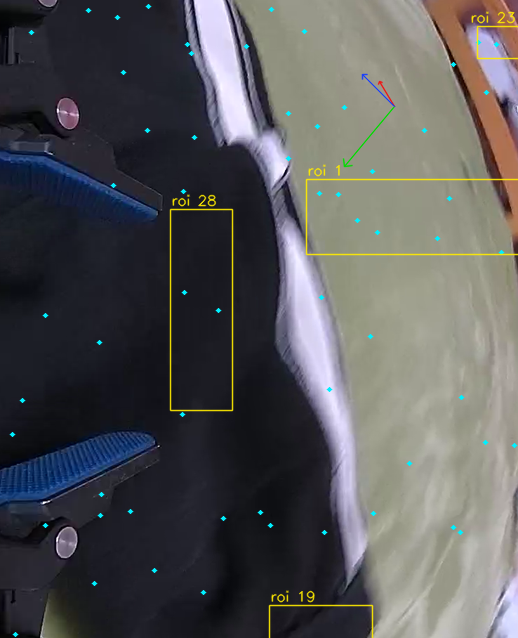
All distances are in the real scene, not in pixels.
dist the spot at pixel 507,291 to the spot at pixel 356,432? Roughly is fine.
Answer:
0.69m
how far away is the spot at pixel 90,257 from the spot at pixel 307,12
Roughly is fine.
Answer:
0.48m
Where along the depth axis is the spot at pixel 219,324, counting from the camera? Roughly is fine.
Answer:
0.20m
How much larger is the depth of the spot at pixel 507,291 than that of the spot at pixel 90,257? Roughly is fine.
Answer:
0.67m
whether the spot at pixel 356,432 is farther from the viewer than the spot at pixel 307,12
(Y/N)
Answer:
N
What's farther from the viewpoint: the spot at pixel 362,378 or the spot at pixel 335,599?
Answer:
the spot at pixel 362,378
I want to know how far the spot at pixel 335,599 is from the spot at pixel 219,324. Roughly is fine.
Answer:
0.16m
